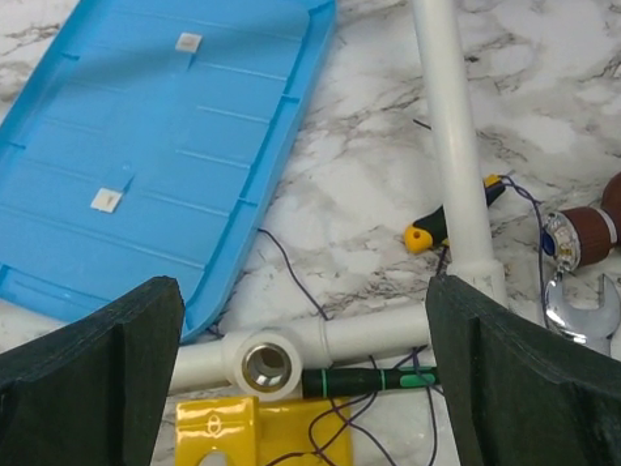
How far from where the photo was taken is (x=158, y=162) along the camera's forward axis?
401 millimetres

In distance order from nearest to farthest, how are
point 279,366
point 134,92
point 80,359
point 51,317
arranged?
point 80,359, point 279,366, point 51,317, point 134,92

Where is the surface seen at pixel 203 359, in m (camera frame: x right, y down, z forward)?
(-0.065, 0.078, 0.318)

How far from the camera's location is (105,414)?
10.0 centimetres

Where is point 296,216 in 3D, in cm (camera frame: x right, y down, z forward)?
(-1.0, -1.3, 37.6)

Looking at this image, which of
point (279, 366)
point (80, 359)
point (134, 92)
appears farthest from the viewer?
point (134, 92)

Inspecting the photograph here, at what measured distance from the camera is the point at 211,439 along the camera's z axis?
9.41 inches

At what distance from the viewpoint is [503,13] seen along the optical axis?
1.367 feet

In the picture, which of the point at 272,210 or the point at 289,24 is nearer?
the point at 272,210

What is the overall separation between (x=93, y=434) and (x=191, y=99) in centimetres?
36.0

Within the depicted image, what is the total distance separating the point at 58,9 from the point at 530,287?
1.609 ft

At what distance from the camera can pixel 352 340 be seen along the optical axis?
31.1cm

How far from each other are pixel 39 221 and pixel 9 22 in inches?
9.28

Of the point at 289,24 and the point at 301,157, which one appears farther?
the point at 289,24

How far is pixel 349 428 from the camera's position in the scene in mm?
314

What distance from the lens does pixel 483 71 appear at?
1.310 feet

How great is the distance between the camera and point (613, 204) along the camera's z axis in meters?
0.32

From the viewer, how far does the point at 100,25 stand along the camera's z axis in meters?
0.47

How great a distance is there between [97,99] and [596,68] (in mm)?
405

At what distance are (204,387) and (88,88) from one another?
0.902 ft

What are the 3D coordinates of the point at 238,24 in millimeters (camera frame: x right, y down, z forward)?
(-62, -182, 443)

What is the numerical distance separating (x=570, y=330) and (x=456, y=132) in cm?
14.1

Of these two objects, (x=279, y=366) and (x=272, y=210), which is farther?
(x=272, y=210)
